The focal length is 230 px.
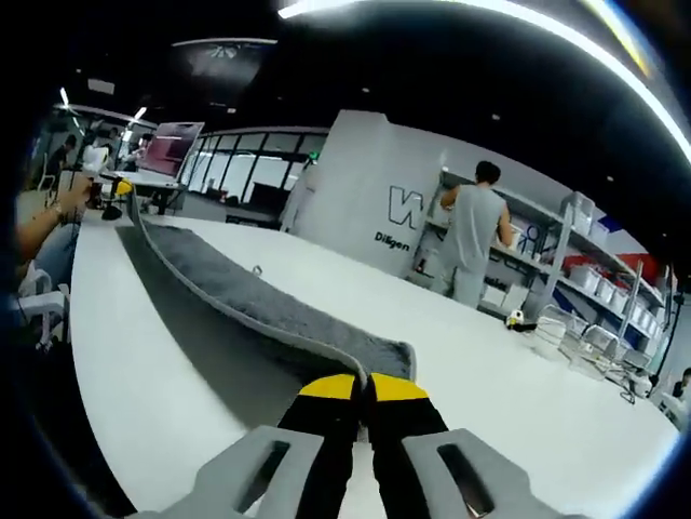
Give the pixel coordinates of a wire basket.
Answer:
(588,335)

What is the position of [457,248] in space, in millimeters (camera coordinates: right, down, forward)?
(813, -175, 1744)

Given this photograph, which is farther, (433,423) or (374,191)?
(374,191)

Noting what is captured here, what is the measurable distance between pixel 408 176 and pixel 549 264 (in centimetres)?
219.5

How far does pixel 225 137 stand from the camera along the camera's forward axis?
14.827 ft

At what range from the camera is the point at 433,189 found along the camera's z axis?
8.769 feet

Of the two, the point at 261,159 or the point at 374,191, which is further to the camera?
the point at 261,159

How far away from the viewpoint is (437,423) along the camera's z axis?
0.065m

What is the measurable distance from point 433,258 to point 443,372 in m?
2.149

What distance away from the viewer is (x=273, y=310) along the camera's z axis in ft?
1.056

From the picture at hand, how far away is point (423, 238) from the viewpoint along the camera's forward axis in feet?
8.916

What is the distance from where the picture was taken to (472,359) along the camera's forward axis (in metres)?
0.403

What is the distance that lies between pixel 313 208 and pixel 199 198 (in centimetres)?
155.7

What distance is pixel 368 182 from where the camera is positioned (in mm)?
2871

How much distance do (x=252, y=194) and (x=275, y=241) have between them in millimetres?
3655

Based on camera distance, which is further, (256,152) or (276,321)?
(256,152)

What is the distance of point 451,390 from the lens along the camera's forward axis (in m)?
0.270

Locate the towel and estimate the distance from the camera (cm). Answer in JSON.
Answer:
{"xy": [232, 290], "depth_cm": 32.8}

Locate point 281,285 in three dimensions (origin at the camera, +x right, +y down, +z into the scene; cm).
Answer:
(-15.9, 3.4, 45.7)
